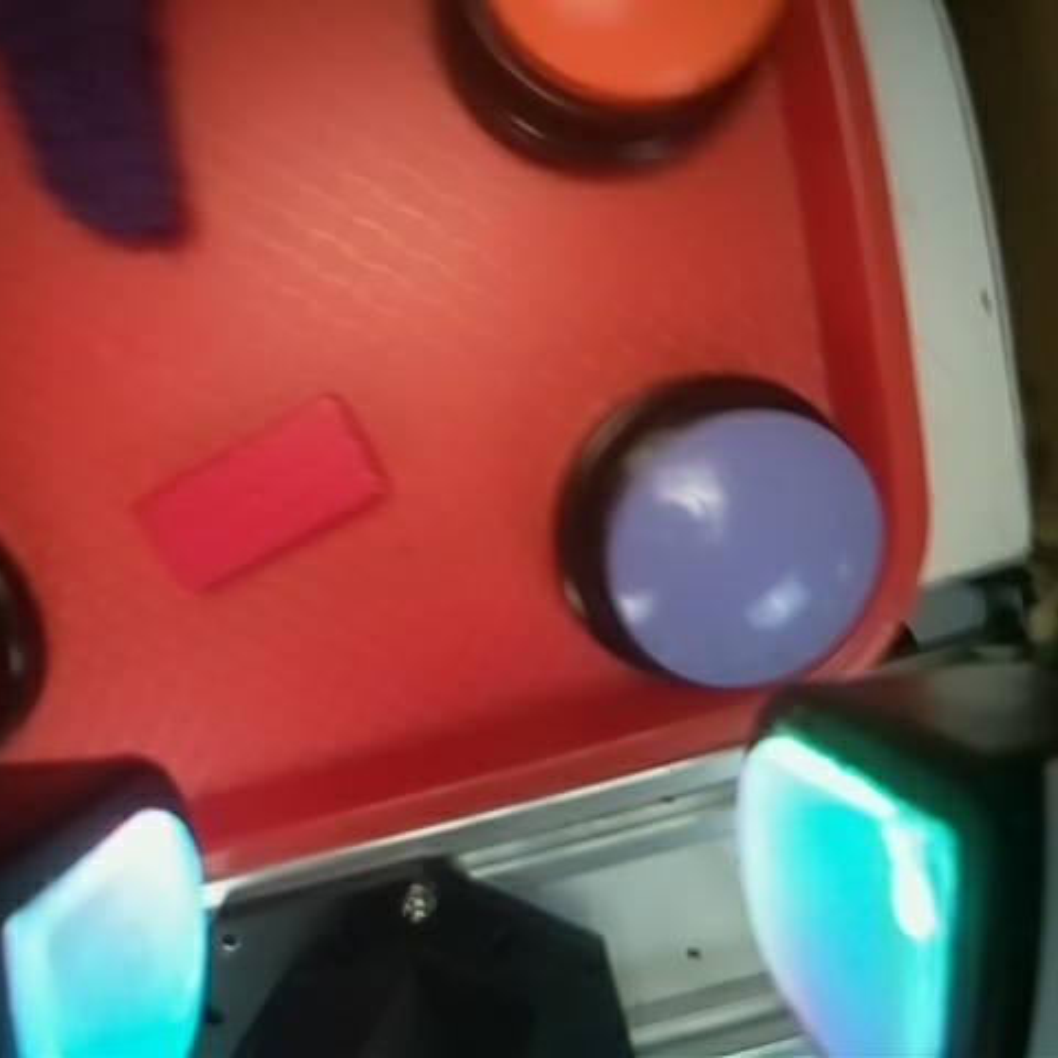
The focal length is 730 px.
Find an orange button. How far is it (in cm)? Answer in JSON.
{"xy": [622, 54], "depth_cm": 15.9}
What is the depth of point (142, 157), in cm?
18.6
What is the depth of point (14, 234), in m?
0.189
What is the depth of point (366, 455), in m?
0.195
